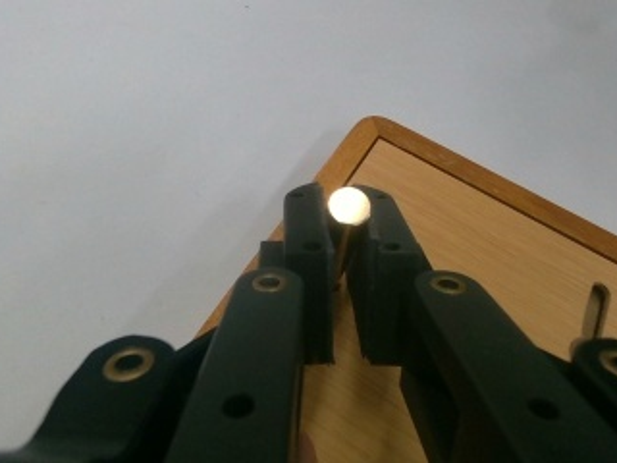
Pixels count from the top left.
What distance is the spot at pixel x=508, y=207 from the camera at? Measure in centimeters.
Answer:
around 12.7 centimeters
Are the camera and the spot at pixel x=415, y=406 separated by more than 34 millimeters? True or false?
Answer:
true
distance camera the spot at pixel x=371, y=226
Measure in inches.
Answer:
around 3.4 inches
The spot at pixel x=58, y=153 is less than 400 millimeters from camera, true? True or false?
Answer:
true
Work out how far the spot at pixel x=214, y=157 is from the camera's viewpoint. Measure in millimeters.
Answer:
around 151 millimeters
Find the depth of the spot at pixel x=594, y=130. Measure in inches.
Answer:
around 7.1 inches
